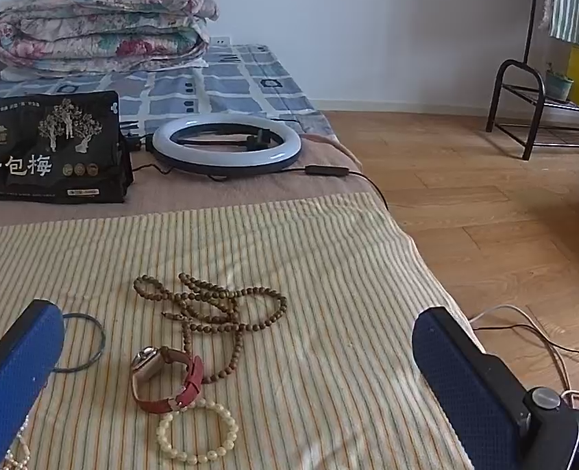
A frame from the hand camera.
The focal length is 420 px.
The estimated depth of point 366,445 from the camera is 298 mm.
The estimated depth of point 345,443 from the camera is 299 mm.
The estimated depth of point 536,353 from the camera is 792 mm.
